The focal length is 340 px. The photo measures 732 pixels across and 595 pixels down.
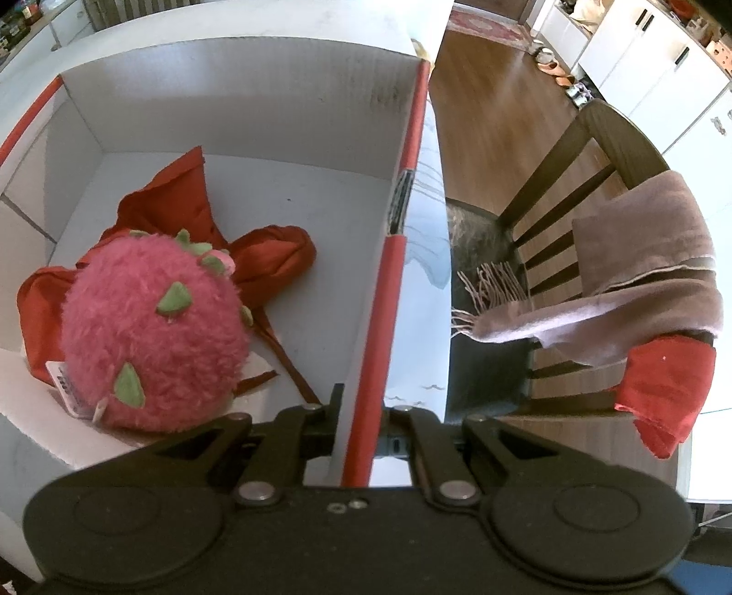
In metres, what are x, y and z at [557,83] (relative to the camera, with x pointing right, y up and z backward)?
(1.331, 1.593, -1.658)

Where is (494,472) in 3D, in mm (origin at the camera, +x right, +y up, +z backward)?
(29, -35, -67)

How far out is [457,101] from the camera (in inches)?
54.57

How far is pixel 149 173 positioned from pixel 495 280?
0.577 meters

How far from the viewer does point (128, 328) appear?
118mm

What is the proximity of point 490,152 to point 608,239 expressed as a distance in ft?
3.662

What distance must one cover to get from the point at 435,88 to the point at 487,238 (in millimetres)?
1237

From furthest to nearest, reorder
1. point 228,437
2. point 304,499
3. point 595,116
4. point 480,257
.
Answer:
point 480,257
point 595,116
point 228,437
point 304,499

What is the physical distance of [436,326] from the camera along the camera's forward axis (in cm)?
21.4

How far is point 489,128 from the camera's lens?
1.347m

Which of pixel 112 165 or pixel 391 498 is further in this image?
pixel 112 165

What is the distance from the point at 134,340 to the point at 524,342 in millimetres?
586

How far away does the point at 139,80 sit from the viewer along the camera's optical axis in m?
0.169

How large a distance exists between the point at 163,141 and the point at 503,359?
0.567 m

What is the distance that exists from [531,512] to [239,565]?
0.159ft

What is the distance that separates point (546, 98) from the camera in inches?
61.27

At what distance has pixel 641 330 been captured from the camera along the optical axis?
1.081 ft

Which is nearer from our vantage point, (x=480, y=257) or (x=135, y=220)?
(x=135, y=220)

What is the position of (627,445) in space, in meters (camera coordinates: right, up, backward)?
(1.016, -0.494, -0.959)

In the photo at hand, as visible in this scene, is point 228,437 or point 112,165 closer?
point 228,437

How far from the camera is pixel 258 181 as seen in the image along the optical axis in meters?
0.240

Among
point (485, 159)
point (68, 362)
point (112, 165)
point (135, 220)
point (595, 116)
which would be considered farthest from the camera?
point (485, 159)

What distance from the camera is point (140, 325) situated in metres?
0.120
